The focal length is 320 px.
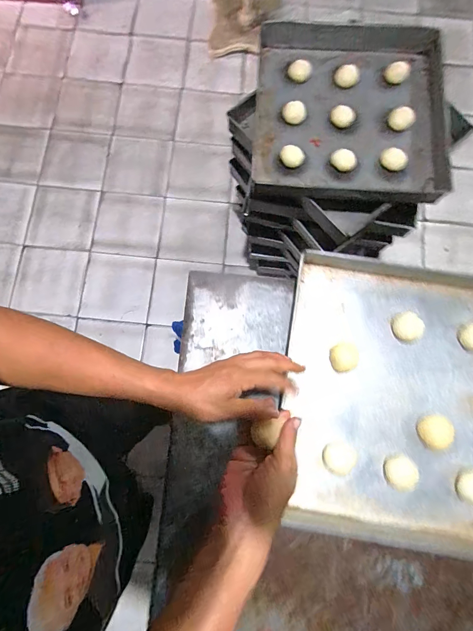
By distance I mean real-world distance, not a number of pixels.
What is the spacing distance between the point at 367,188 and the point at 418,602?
801 millimetres

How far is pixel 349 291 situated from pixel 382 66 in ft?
2.236

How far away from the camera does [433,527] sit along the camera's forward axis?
1.820 feet

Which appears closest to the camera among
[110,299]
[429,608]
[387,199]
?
[429,608]

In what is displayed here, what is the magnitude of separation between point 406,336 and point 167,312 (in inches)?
38.22

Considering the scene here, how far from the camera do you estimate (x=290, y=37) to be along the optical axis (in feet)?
2.732

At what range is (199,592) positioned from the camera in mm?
300

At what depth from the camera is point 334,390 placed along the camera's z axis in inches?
23.87

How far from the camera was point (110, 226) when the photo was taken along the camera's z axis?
1424 mm

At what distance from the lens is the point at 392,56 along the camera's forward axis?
0.834 m

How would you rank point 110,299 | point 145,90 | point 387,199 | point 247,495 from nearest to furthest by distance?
point 247,495 → point 387,199 → point 110,299 → point 145,90

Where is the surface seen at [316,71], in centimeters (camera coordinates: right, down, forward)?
(20.4, -62.5, 81.0)

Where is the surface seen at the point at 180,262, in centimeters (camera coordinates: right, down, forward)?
(-25.0, -23.5, 140.4)

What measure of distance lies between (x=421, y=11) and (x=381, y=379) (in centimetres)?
230.7

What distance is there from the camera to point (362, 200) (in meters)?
0.764

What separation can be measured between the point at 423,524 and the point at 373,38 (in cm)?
113.0

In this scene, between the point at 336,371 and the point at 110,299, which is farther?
the point at 110,299

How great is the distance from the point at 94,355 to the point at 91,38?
6.633 feet

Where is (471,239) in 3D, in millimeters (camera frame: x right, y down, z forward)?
(1092, -355, 1470)

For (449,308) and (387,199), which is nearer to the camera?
(449,308)

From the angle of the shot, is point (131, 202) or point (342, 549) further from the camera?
point (131, 202)

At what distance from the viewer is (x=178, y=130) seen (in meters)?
1.524

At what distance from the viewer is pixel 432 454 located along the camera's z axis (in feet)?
1.886
